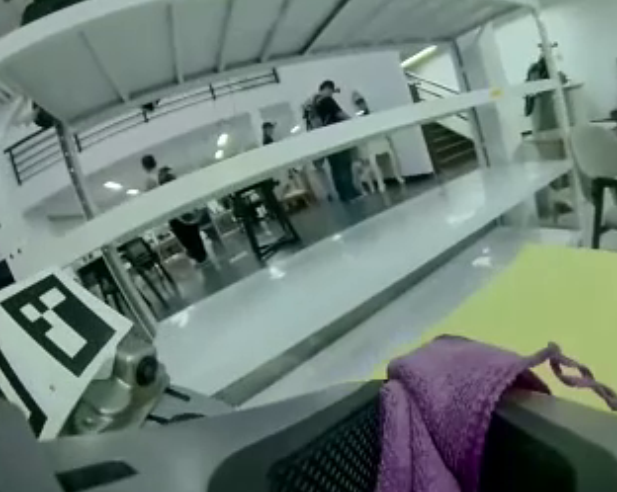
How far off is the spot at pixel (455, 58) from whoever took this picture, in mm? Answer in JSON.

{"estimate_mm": 1444}

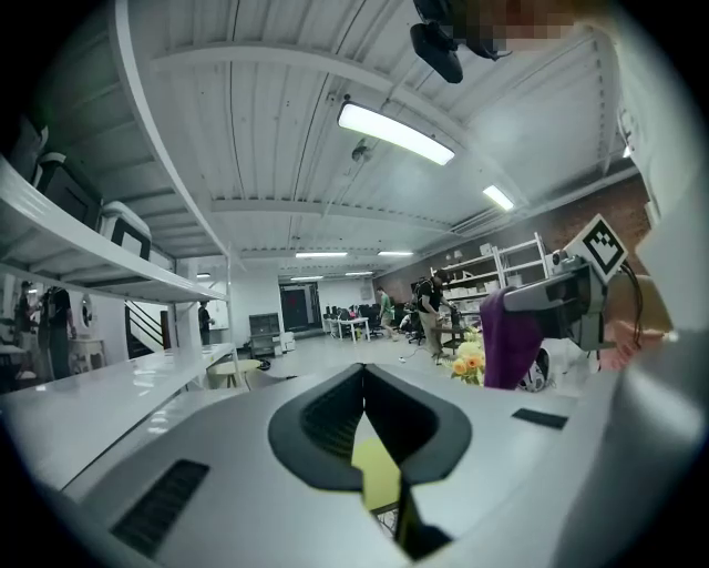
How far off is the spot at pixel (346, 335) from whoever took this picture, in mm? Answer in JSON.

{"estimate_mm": 5627}

